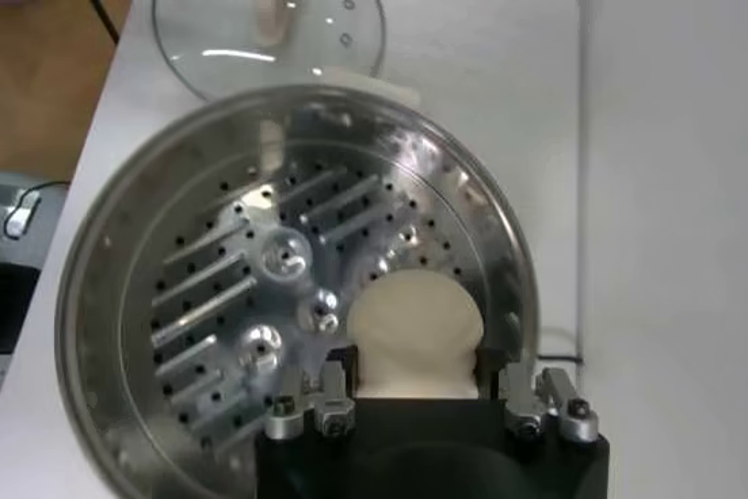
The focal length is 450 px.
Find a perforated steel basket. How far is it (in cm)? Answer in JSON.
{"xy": [304, 191], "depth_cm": 36.7}
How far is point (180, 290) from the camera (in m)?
0.332
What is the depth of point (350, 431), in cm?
14.9
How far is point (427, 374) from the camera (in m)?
0.219
